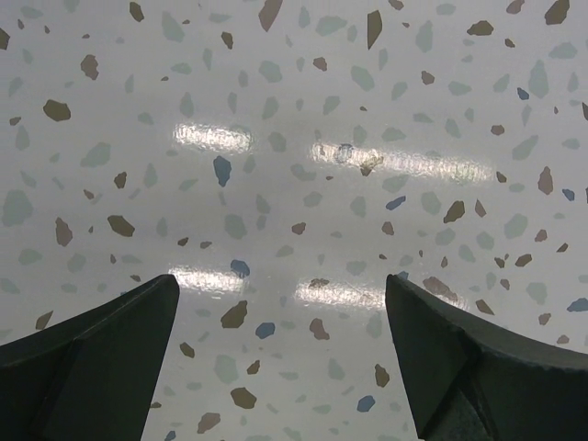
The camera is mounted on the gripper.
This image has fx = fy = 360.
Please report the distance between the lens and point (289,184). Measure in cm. Estimated at 26.3 centimetres.
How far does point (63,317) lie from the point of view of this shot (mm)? Maybe 265 millimetres.
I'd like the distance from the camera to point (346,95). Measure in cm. The camera is 25.8 centimetres from point (346,95).
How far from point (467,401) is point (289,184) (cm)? About 20.1 centimetres.
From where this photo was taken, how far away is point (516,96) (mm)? Point (516,96) sits about 263 millimetres away.
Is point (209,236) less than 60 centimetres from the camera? Yes
